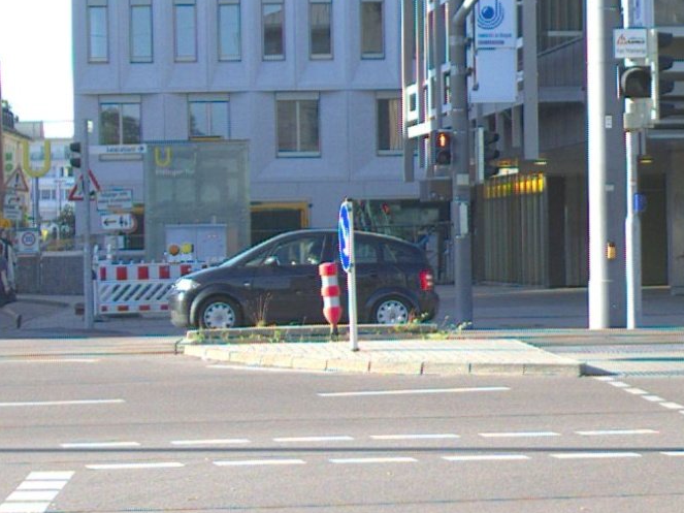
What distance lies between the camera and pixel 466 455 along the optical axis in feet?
69.6

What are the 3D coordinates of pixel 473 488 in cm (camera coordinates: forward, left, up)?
(1898, -70, -124)

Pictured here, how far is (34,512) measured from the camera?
17.8 meters

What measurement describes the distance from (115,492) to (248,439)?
391 centimetres

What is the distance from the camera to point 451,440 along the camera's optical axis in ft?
74.2

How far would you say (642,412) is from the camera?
81.2ft

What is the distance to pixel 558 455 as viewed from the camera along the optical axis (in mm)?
21170

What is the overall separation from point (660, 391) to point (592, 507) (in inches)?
346

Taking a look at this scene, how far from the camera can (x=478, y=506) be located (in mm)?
18075

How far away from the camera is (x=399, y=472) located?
20.2 m

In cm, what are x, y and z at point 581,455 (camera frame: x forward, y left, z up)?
(2118, -143, -119)

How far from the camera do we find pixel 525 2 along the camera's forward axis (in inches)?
2632

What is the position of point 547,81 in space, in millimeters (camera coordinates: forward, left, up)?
(66842, -3879, 3304)

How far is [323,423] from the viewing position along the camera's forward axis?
79.1ft
